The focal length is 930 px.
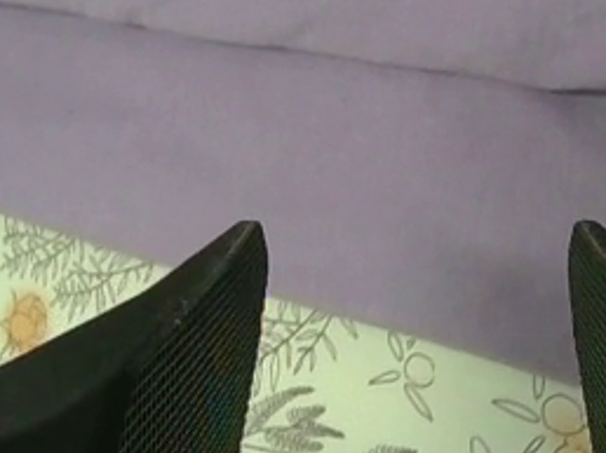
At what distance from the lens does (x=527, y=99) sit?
19.7cm

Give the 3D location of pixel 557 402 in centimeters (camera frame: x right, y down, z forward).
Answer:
(5.5, 3.8, 19.9)

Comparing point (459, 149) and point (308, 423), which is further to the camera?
point (308, 423)

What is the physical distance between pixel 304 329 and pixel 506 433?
0.060 m

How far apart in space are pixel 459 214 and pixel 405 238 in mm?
16

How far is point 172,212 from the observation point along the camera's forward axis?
26.6 centimetres

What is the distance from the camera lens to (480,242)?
0.675 feet

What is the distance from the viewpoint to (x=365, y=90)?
0.225 meters

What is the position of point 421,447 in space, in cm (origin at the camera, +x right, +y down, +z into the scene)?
(2.8, 5.1, 22.1)

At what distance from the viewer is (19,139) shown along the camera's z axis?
0.306 m

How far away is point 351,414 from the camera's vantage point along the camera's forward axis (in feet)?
0.765

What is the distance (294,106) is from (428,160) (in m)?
0.043

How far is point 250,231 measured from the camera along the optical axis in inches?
5.71

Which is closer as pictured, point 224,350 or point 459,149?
point 224,350

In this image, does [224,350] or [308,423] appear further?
[308,423]

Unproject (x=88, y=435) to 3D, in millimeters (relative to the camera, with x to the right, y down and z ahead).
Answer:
(-16, 16, 77)

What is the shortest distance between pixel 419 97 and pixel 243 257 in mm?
97

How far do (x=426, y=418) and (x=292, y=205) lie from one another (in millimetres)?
63

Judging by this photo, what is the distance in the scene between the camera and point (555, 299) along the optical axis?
194 mm

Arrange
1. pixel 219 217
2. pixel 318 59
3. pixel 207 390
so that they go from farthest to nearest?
pixel 219 217 > pixel 318 59 > pixel 207 390

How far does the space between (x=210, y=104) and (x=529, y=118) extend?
0.097 m

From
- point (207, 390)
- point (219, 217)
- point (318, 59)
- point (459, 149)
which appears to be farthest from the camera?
point (219, 217)

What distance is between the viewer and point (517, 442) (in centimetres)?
20.5
